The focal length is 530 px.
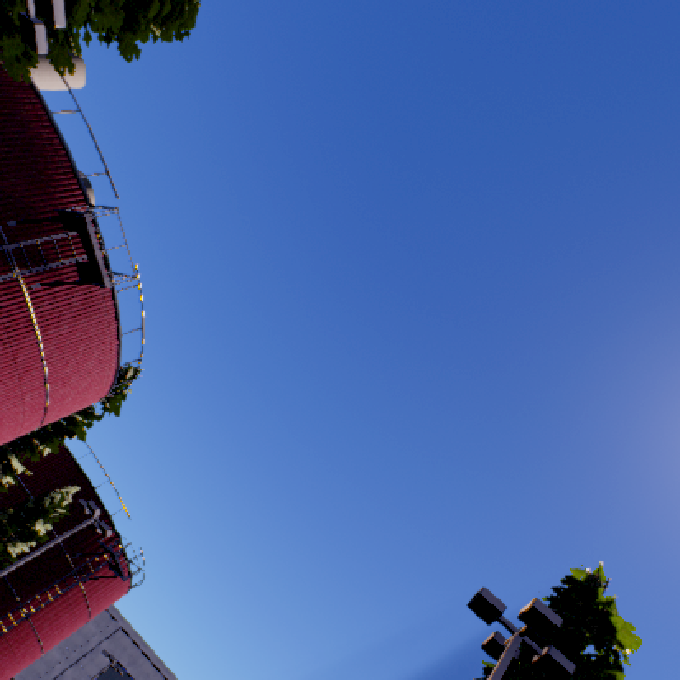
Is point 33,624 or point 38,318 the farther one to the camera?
point 33,624

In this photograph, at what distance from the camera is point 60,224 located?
64.2 ft

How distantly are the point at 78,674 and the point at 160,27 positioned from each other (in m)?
60.8

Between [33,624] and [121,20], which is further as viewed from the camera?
[33,624]

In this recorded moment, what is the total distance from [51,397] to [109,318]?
412 cm

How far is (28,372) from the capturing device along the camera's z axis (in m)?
20.3

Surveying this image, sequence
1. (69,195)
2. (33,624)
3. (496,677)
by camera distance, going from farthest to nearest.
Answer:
1. (33,624)
2. (69,195)
3. (496,677)

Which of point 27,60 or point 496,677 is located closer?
point 496,677

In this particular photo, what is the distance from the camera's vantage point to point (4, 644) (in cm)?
2965

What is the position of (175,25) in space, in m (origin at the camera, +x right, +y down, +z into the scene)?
(-5.26, -10.04, 19.39)

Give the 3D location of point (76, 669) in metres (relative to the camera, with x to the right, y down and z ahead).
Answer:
(-27.73, 35.32, 53.78)

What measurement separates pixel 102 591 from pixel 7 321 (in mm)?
23735

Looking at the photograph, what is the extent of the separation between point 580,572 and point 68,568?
1190 inches

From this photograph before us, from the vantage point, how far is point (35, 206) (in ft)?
62.3

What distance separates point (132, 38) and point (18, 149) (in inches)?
200

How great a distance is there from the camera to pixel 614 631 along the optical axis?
39.5 feet

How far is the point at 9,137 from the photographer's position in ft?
61.3

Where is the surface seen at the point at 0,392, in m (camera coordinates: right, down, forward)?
(-12.13, 2.16, 19.93)

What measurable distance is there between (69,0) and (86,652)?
200 feet

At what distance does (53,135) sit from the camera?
19.6 metres

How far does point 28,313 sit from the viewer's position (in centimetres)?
1935

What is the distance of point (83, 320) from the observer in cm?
2100

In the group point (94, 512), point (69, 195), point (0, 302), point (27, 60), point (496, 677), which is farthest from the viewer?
point (94, 512)
